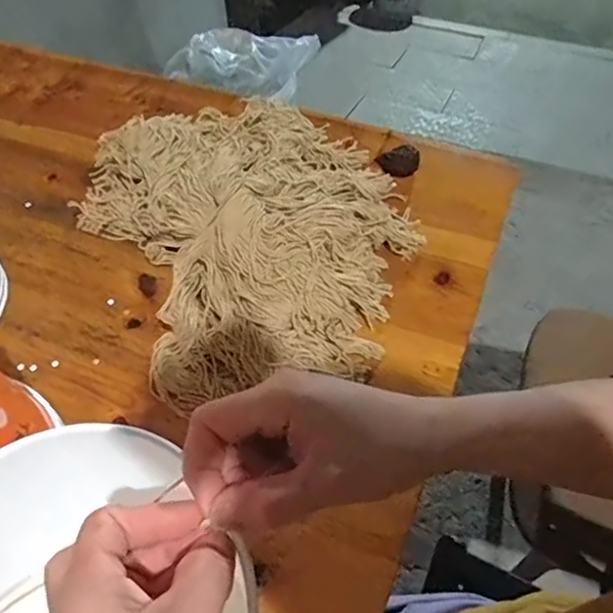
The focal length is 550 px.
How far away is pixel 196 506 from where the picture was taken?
0.24 m

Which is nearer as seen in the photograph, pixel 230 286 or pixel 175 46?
pixel 230 286

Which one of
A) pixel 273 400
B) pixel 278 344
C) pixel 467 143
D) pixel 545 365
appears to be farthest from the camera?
pixel 467 143

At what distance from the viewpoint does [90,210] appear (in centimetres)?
53.6

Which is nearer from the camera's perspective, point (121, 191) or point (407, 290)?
point (407, 290)

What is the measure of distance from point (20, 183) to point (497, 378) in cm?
102.2

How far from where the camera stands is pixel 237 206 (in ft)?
1.52

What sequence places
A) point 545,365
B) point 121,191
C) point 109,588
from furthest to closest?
point 545,365 → point 121,191 → point 109,588

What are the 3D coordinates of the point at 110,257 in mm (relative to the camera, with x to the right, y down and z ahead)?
(-185, -47, 518)

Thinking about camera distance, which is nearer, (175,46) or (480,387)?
(480,387)

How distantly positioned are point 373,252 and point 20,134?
1.422ft

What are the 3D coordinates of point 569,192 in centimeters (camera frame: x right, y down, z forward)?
(67.6, -29.2, 140.5)

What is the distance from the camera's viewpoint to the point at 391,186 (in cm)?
56.2

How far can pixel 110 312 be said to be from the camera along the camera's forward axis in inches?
18.81

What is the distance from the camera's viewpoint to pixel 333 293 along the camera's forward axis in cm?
44.4

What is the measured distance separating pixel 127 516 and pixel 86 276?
32.0cm

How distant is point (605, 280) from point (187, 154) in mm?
1237

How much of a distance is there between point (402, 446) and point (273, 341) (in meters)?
0.20

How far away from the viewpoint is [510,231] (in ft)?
4.78

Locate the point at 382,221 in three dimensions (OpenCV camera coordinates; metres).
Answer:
(0.069, -0.078, 0.500)

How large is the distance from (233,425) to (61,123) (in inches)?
21.91

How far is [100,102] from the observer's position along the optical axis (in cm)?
66.8

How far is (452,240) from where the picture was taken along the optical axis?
20.18 inches
